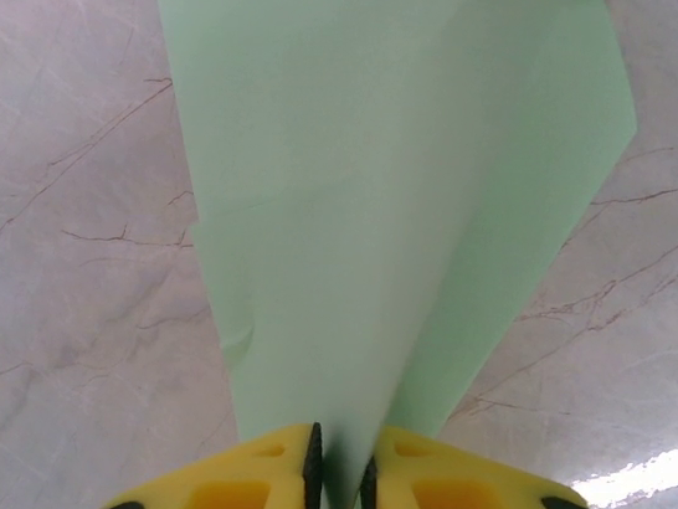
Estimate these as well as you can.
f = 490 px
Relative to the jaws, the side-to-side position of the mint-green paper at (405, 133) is 1.5 centimetres to the right.
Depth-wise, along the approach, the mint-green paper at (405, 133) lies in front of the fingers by 4.4 centimetres.
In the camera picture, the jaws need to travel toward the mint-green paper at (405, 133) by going up.
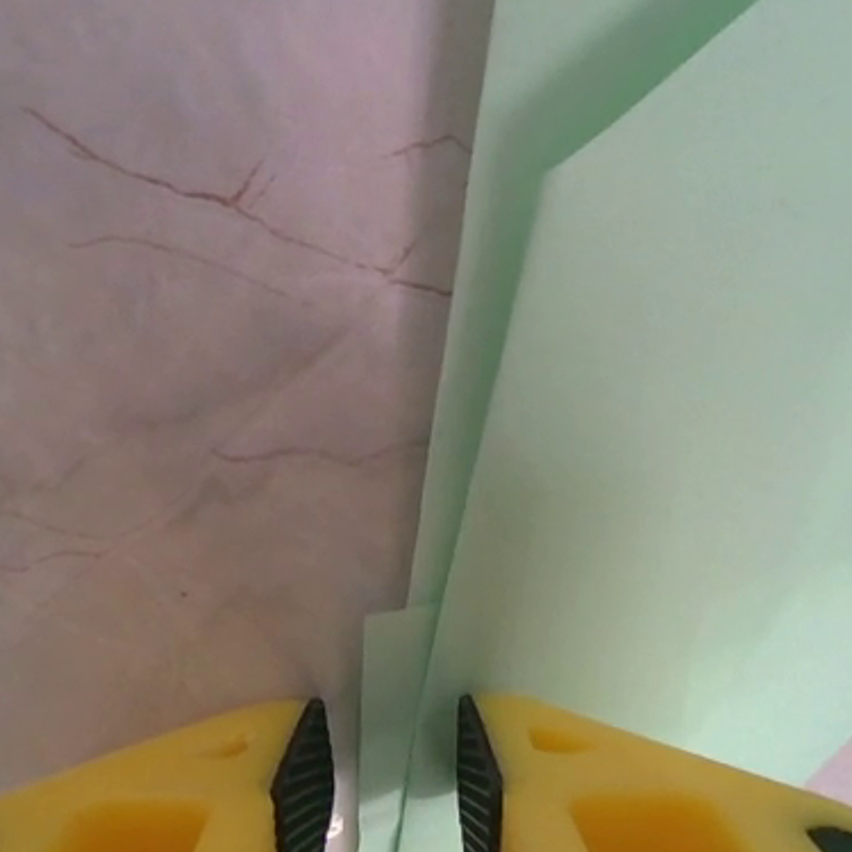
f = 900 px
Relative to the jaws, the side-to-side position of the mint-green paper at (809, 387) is 4.5 centimetres to the right.
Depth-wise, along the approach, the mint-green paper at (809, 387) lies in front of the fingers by 1.7 centimetres.
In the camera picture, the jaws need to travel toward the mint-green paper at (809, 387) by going up.
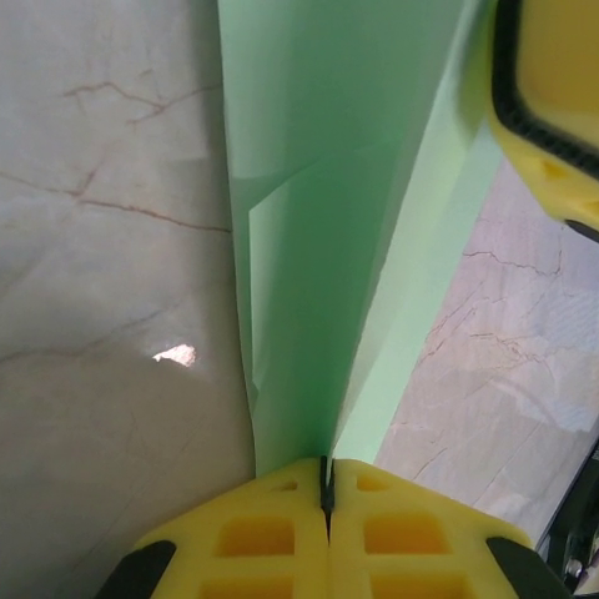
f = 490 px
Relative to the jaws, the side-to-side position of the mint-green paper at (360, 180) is 0.5 centimetres to the right.
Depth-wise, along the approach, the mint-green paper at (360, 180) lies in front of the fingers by 1.4 centimetres.
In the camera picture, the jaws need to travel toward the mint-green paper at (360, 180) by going up.
